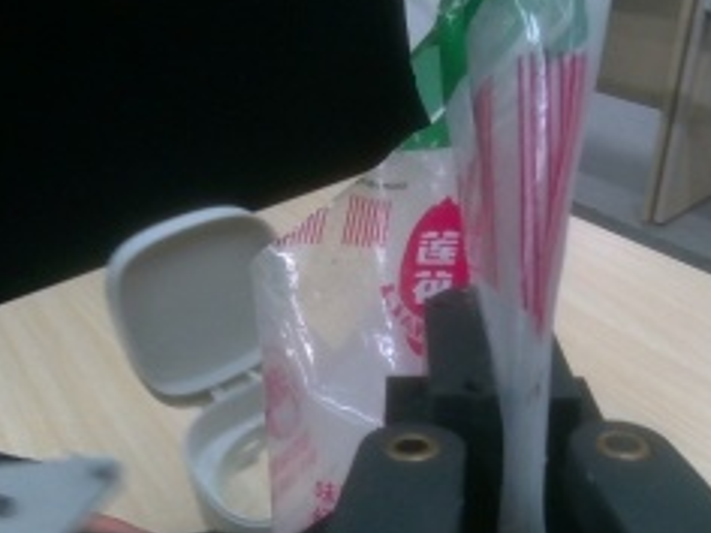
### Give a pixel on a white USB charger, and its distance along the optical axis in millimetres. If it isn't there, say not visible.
not visible

### At which pixel can you see any container, and how far away, in millimetres? If it isn't there, say not visible.
x=230, y=459, 281 millimetres

### farther from camera: the surface at x=100, y=362 than the surface at x=607, y=176?
no

### From the camera, how far is the surface at x=673, y=426?
384 millimetres

